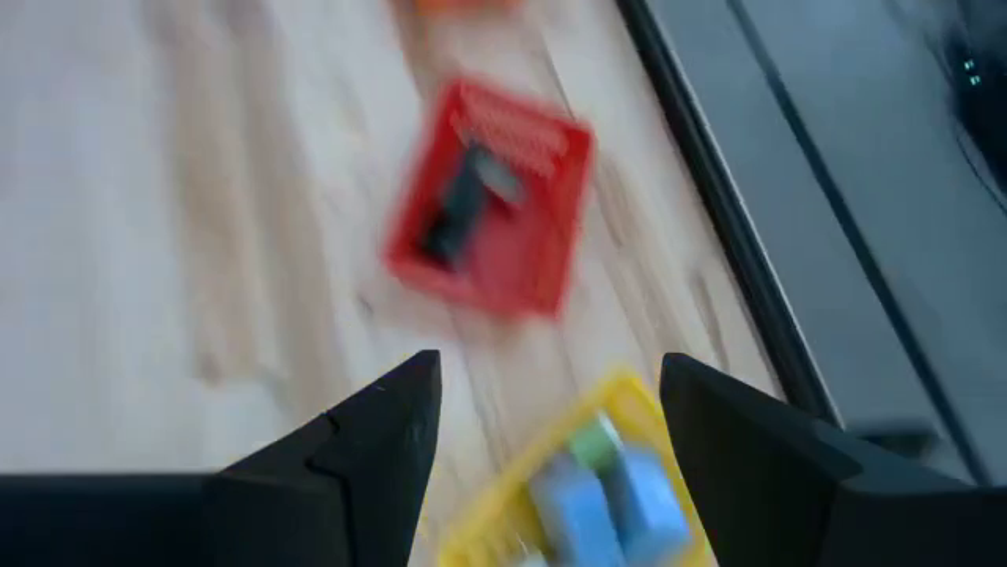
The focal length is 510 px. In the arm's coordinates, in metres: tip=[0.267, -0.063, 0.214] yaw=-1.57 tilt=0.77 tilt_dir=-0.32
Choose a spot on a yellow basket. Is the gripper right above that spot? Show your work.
Yellow basket: at (590, 482)
Where the gripper would land: (411, 442)
Error right in the image: about 0.095 m
Error up in the image: about -0.022 m
Image right, in the arm's axes = (cos(yaw), sin(yaw)) = (cos(-1.57), sin(-1.57)) = (0.001, -1.000)
Image up, in the arm's axes = (-sin(yaw), cos(yaw)) = (1.000, 0.001)
Move = error right * image right + error up * image up = 0.095 * (0.001, -1.000) + (-0.022) * (1.000, 0.001) = (-0.022, -0.095) m
Goal = tip + move = (0.267, -0.063) + (-0.022, -0.095) = (0.245, -0.158) m
Length of the move = sqrt((-0.022)^2 + (-0.095)^2) = 0.098 m
Lined up (within 0.02 m)? 0.098 >= 0.02, so no
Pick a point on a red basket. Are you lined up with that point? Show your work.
Red basket: at (491, 199)
Where the gripper would land: (411, 442)
Error right in the image: about 0.046 m
Error up in the image: about 0.176 m
Image right, in the arm's axes = (cos(yaw), sin(yaw)) = (cos(-1.57), sin(-1.57)) = (0.001, -1.000)
Image up, in the arm's axes = (-sin(yaw), cos(yaw)) = (1.000, 0.001)
Move = error right * image right + error up * image up = 0.046 * (0.001, -1.000) + 0.176 * (1.000, 0.001) = (0.176, -0.046) m
Goal = tip + move = (0.267, -0.063) + (0.176, -0.046) = (0.443, -0.109) m
Length of the move = sqrt(0.176^2 + (-0.046)^2) = 0.182 m
Lined up (within 0.02 m)? 0.182 >= 0.02, so no
